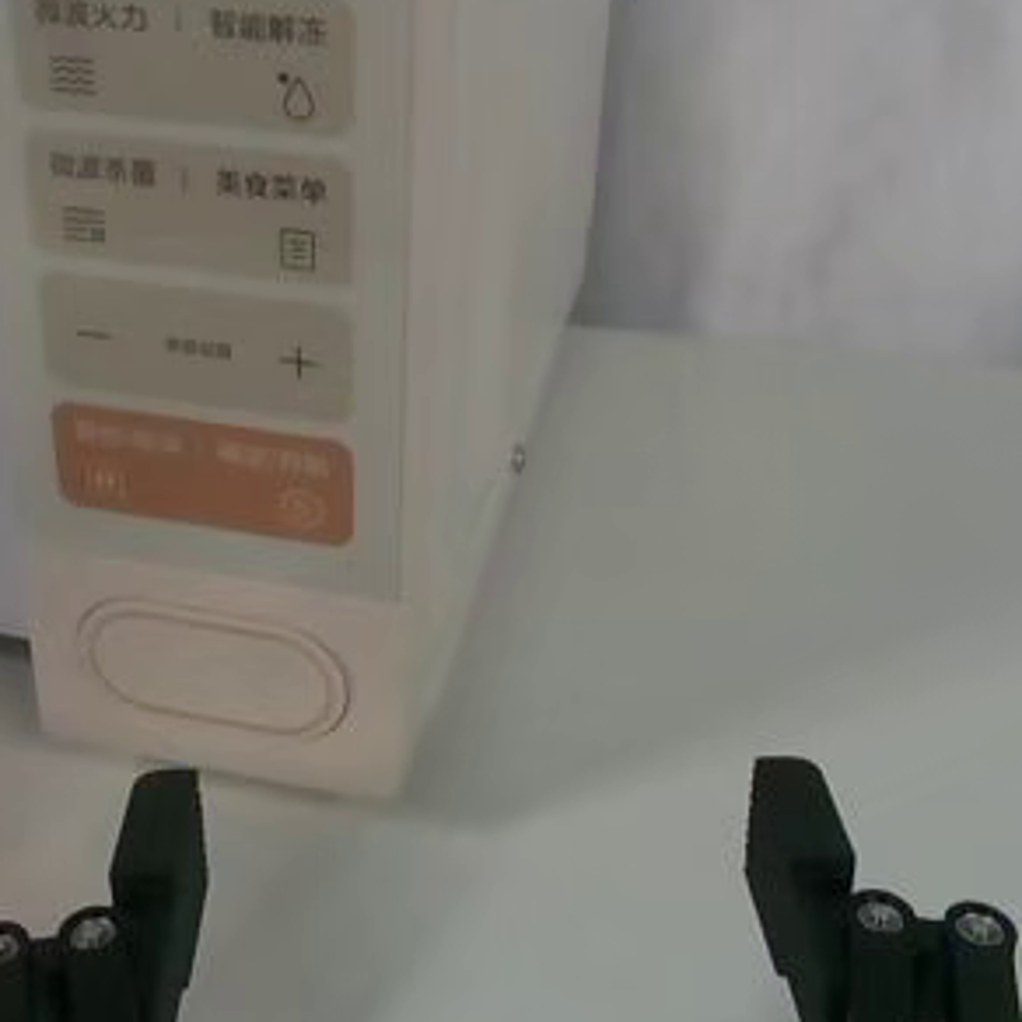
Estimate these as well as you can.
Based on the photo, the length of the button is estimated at 5.7 centimetres.
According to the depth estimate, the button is 27.8 centimetres from the camera.
